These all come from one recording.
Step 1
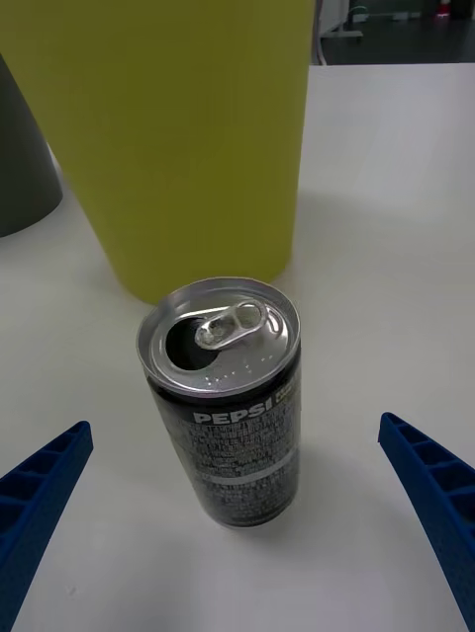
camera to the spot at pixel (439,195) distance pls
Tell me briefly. The depth is 376 mm.
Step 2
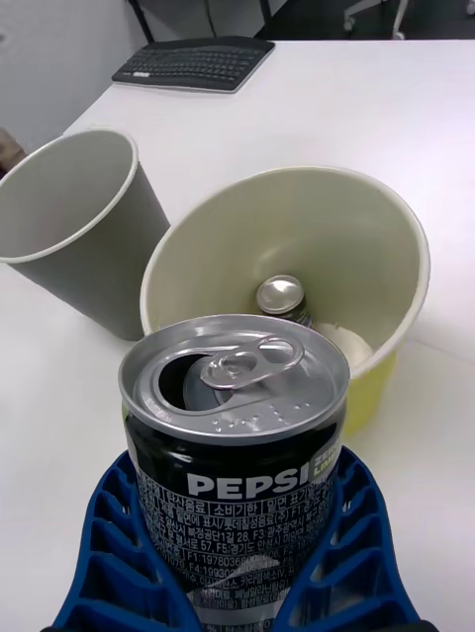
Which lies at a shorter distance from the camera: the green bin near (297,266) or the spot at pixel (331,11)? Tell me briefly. Going with the green bin near (297,266).
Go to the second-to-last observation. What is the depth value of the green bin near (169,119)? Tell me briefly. Somewhere near 193 mm.
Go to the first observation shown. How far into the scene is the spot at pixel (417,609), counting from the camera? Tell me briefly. Somewhere near 146 mm.
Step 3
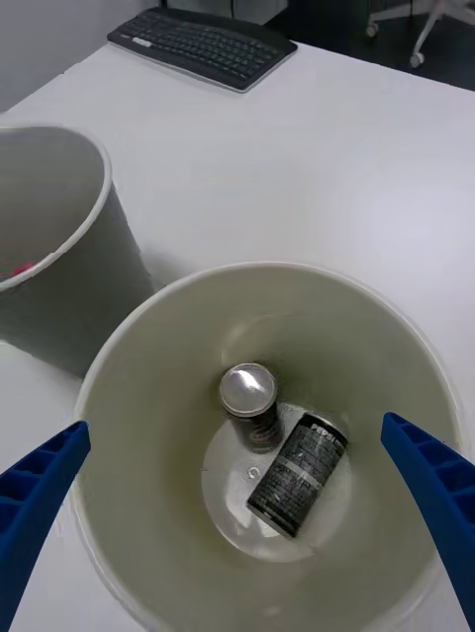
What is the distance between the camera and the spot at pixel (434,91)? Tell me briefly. Around 667 mm.
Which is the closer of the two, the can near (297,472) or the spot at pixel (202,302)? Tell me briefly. The spot at pixel (202,302) is nearer the lens.
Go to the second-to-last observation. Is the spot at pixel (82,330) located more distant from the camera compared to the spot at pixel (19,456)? Yes.
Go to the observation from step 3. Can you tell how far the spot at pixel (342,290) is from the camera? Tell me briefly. It's 245 mm away.
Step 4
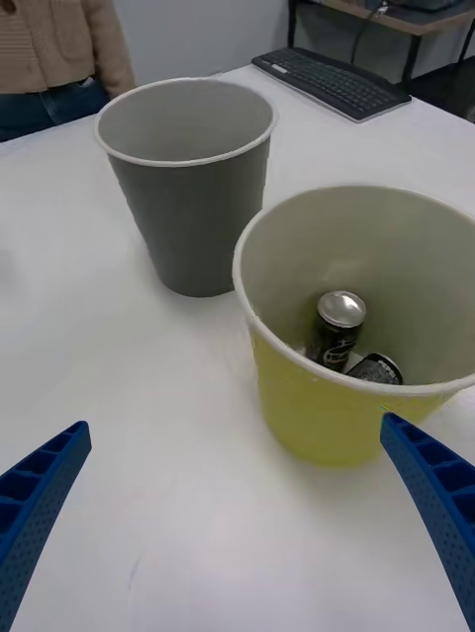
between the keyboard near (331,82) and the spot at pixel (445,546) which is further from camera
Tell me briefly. The keyboard near (331,82) sits farther back.
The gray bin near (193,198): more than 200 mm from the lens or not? Yes.
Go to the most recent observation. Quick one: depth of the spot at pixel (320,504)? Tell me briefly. Estimated at 392 mm.
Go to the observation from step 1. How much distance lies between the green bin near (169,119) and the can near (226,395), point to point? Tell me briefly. Looks like 152 mm.
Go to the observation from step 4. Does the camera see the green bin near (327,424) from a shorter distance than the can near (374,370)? Yes.
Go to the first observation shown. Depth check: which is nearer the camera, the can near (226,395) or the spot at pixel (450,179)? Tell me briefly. The can near (226,395) is the nearer one.
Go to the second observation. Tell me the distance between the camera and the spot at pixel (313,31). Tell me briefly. The depth is 2294 mm.
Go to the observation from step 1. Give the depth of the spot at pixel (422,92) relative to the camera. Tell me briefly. About 596 mm.
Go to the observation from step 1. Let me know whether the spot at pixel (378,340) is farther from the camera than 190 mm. Yes.
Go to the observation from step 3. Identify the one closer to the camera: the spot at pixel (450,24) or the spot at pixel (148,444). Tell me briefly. The spot at pixel (148,444) is in front.
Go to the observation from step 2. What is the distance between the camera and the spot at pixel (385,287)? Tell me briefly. 341 mm, roughly.
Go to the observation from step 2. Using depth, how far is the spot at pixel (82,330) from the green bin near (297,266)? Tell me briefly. Best guess: 381 mm.
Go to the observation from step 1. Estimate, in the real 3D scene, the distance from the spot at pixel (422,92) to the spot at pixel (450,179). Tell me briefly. Roughly 298 mm in a straight line.
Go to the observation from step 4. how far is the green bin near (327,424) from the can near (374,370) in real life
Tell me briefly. I'd say 151 mm.
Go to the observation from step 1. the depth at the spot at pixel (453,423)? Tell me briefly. Roughly 203 mm.
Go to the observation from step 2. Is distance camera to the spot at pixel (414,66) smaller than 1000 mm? Yes.
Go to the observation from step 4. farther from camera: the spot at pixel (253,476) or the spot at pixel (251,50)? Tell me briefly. The spot at pixel (251,50) is further.
